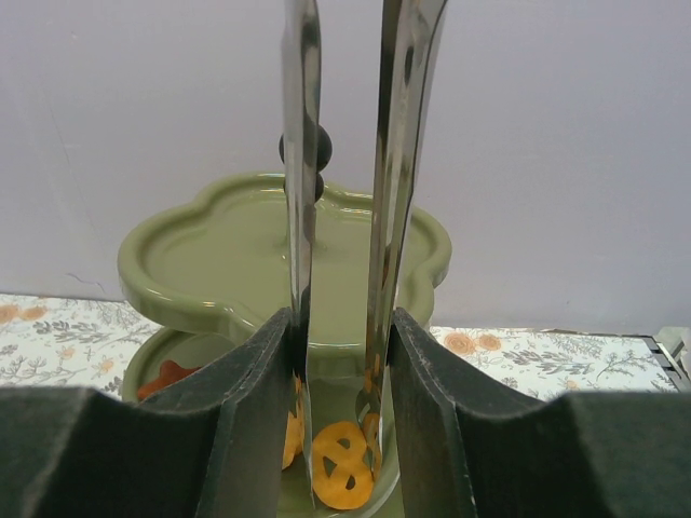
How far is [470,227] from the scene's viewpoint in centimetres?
49.4

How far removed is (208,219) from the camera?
286mm

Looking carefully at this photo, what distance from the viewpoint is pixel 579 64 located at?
38.3 cm

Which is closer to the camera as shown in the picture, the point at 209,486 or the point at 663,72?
the point at 209,486

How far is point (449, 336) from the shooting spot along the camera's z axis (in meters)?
0.559

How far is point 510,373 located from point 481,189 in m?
0.226

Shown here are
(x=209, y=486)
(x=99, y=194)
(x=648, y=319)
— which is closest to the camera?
(x=209, y=486)

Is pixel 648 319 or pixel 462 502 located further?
pixel 648 319

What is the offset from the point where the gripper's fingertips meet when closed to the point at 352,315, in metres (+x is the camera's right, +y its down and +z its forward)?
(0.005, 0.008, 0.072)

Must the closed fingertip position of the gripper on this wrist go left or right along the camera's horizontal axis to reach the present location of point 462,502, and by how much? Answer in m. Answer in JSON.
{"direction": "right", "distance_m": 0.019}

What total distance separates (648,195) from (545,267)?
0.432 ft

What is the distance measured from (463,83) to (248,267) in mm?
282

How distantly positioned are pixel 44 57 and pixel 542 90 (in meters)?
0.472

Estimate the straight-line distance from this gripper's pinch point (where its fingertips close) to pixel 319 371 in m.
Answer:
0.045

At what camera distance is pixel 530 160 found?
0.441 meters

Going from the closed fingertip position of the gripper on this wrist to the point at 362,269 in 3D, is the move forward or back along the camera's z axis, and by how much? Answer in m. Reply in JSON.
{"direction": "forward", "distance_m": 0.111}

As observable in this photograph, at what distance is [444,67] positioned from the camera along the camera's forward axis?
1.278 feet

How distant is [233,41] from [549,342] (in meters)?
0.509

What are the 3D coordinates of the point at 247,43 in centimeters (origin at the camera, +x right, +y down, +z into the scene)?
(-8.9, -20.0, 38.3)

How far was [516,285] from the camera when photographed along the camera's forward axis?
546 millimetres

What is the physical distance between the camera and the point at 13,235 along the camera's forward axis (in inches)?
20.97

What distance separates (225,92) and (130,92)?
95 millimetres

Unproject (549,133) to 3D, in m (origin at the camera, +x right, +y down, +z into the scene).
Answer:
(0.204, -0.131, 0.423)

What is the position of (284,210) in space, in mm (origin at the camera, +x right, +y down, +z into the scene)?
(-44, -38, 307)

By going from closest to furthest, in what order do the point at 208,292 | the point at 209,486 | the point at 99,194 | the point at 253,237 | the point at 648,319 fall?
the point at 209,486, the point at 208,292, the point at 253,237, the point at 99,194, the point at 648,319

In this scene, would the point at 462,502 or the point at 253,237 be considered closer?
the point at 462,502

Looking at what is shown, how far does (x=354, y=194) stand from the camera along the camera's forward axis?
320 mm
